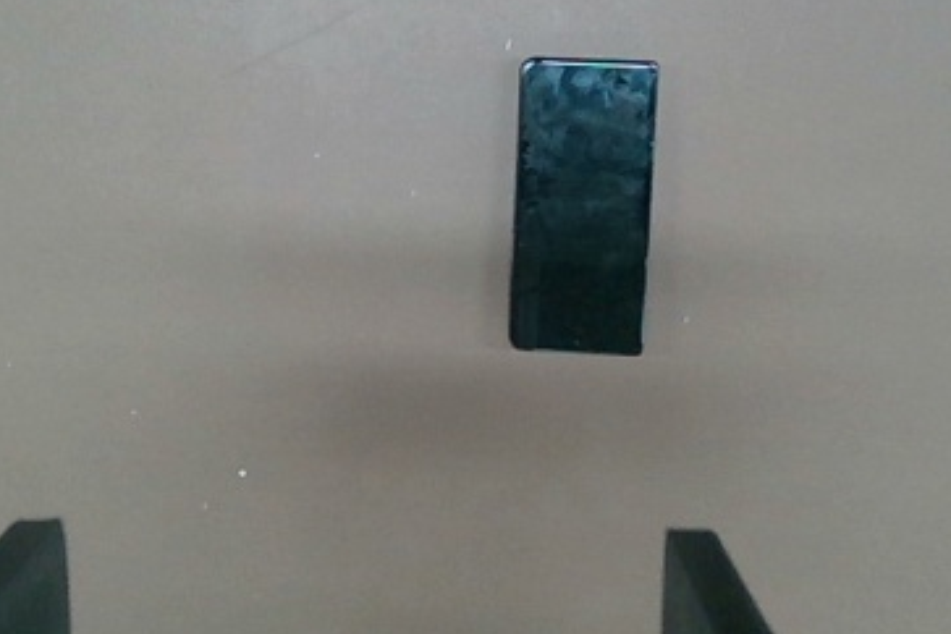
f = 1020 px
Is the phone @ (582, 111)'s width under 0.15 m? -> Yep.
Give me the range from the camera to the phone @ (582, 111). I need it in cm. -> 53.3 cm.
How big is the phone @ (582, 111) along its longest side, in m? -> 0.154 m.
